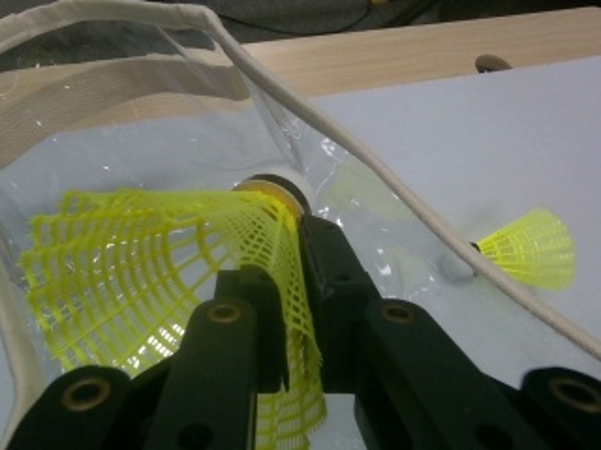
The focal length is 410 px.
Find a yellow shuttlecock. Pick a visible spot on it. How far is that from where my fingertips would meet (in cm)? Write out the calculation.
Where the fingertips would meet: pixel (283, 251), depth ≈ 11.4 cm
Yellow shuttlecock: pixel (528, 248), depth ≈ 30.4 cm
Ahead = object depth - fingertip depth = 30.4 - 11.4 = 19.0 cm
Right of the fingertips ≈ 20.1 cm
Down from the fingertips ≈ 1.0 cm
Straight-line distance = √(ahead² + right² + down²) = √(19.0² + 20.1² + 1.0²) = 27.7 cm
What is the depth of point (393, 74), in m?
0.46
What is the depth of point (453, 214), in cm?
36.1
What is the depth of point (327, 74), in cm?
44.1
